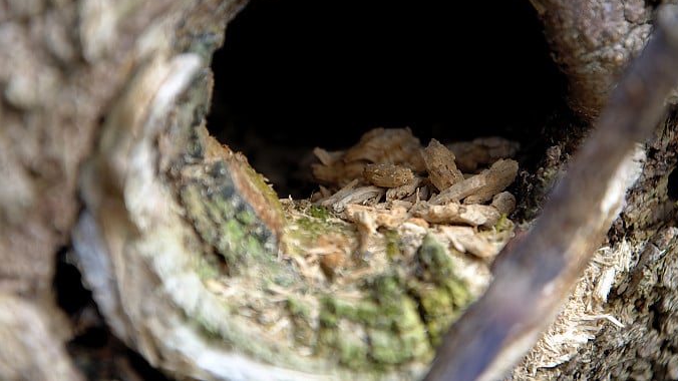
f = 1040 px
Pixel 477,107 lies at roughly 0.170 m from the camera.
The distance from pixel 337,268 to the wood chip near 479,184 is 0.025 m.
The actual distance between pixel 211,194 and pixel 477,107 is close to 0.058 m.
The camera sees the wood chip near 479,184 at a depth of 0.142 m.
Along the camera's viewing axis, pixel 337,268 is 0.131 m out.
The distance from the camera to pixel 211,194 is 0.128 m.
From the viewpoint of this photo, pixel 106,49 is 0.115 m away.
